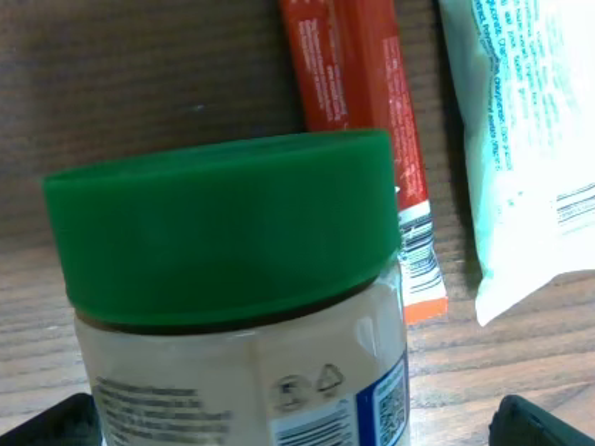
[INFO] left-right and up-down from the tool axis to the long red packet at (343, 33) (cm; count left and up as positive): (-1.2, +7.2)
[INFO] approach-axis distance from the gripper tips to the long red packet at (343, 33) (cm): 4.4
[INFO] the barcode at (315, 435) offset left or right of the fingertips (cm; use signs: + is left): -0.5
